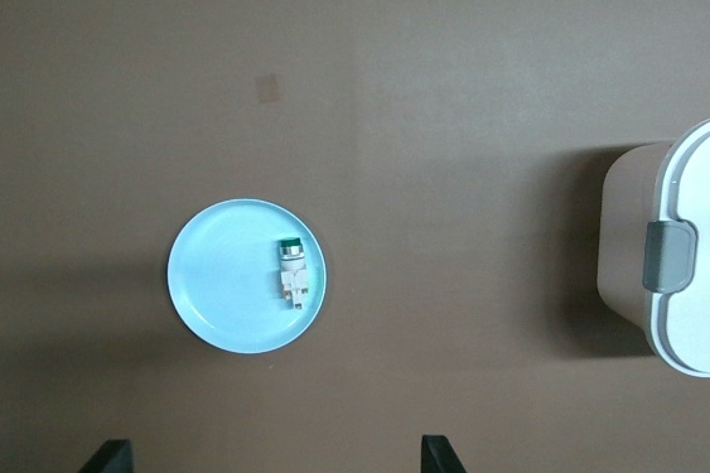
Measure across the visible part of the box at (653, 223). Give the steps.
Real span ≈ 20.1 cm
Endpoints: (653, 144), (653, 350)
Span in the image = 350 - 144 = 206 px
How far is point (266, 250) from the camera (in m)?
0.57
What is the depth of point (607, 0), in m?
0.52
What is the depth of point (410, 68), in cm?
53.8
